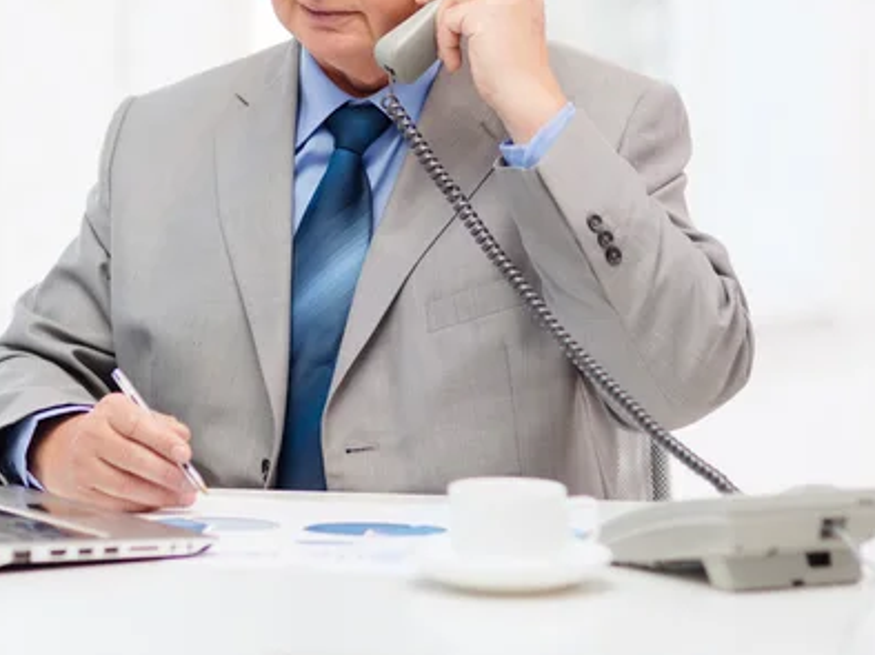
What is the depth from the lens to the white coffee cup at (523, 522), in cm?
254.5
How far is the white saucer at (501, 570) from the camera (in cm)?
253.2
